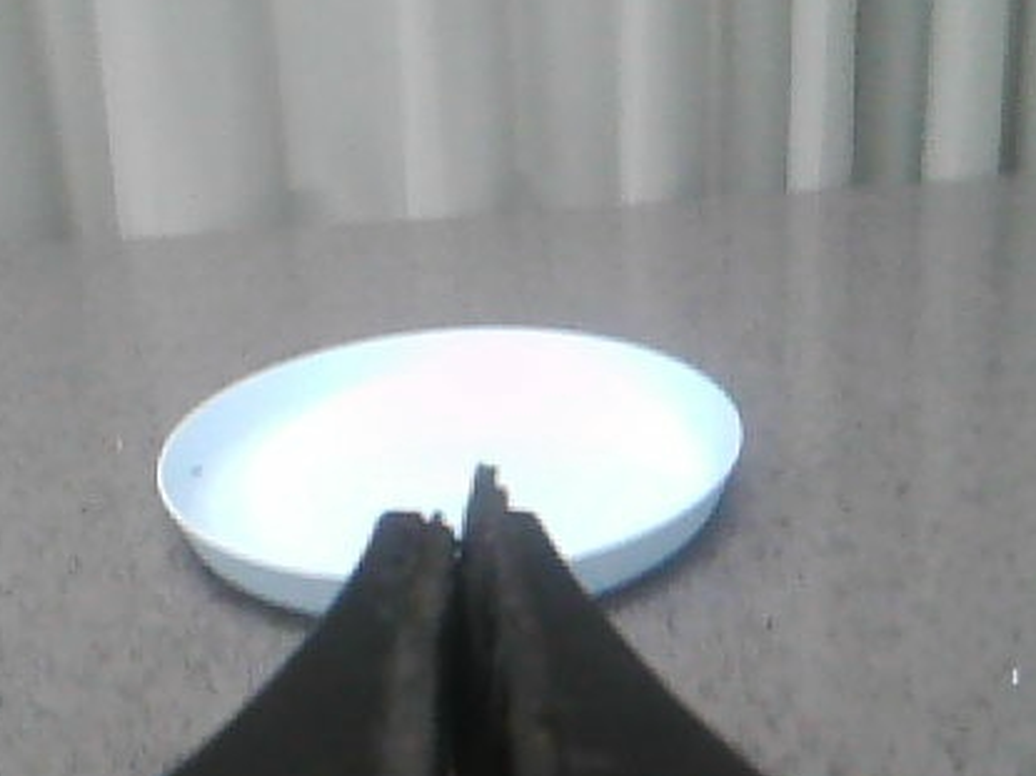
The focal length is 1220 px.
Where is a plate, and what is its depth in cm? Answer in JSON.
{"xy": [607, 437], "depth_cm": 42.2}
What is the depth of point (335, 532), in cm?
37.3
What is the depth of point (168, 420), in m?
0.47
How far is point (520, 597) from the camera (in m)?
0.10
